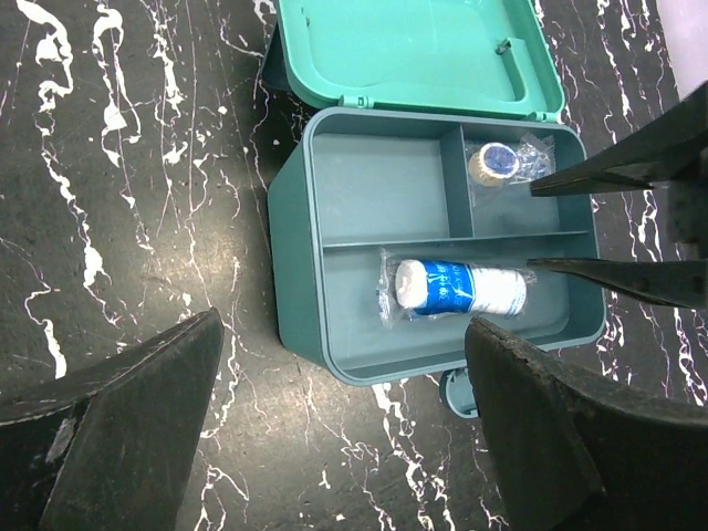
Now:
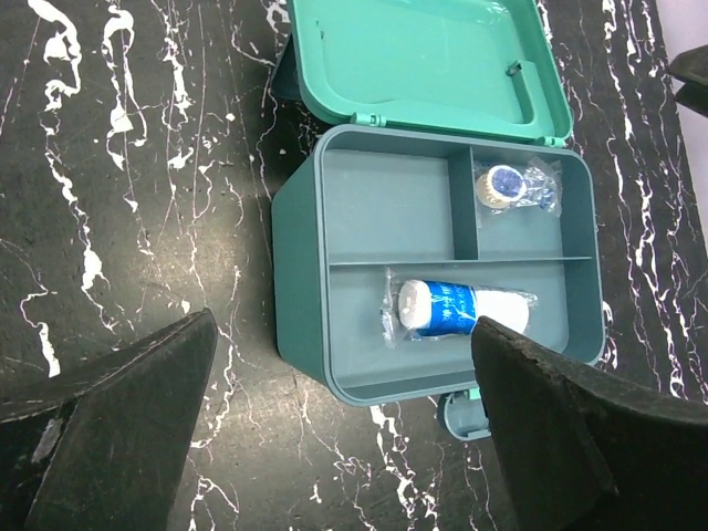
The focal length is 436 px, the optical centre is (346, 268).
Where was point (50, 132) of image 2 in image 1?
[45, 132]
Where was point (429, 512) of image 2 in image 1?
[439, 495]
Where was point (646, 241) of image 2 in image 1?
[648, 217]
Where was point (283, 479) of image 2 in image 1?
[292, 466]
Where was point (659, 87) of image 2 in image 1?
[656, 62]
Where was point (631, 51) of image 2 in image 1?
[625, 26]
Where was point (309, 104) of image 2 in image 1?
[297, 90]
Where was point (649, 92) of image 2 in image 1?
[646, 67]
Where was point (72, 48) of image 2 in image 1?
[63, 48]
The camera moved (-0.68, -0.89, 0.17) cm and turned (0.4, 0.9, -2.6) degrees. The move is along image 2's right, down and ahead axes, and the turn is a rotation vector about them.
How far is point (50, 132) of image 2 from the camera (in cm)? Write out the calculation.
In image 1: (45, 132)
Lens distortion: small
Without the rotation = (45, 132) rotated by (-0.4, -0.9, 2.6) degrees = (42, 120)
Parallax in y = 120 − 132 = -12 px
Pixels from centre = 120 − 268 = -148 px
Depth = (focal length × move down − pixels from centre × move ahead) ÷ parallax = (436 × (-0.89) − (-148) × 0.17) ÷ (-12) = (-388.04 − (-25.16)) ÷ (-12) = -362.88 ÷ (-12) = 30.2 cm
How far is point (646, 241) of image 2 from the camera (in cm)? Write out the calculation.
In image 1: (648, 217)
Lens distortion: small
Without the rotation = (648, 217) rotated by (-0.4, -0.9, 2.6) degrees = (640, 234)
Parallax in y = 234 − 241 = -7 px, too small to triangulate
Depth by eye ≈ 53.3 cm
